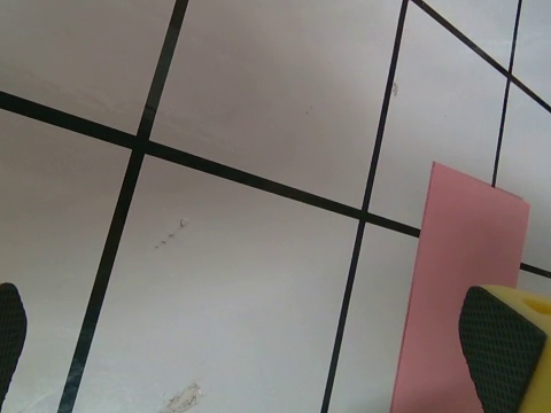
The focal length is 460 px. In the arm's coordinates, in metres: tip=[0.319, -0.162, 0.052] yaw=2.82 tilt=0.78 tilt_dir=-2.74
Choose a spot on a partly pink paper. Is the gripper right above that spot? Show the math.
Partly pink paper: at (473, 228)
Spot straight below the gripper: (148, 263)
Gap right in the picture ≈ 0.177 m
Gap up in the picture ≈ -0.007 m (measured parallel to the ground, though from here the point appears above the landing spot)
Picture right, in the arm's axes = (cos(yaw), sin(yaw)) = (cos(2.82), sin(2.82)) = (-0.949, 0.316)
Picture up, in the arm's axes = (-sin(yaw), cos(yaw)) = (-0.316, -0.949)
Move = gap right · picture right + gap up · picture up = 0.177 · (-0.949, 0.316) + (-0.007) · (-0.316, -0.949) = (-0.166, 0.063) m
New position = tip + move = (0.319, -0.162) + (-0.166, 0.063) = (0.153, -0.099) m
Length of the move = √((-0.166)² + 0.063²) = 0.178 m
Lined up (within 0.02 m)? 0.178 ≥ 0.02, so no
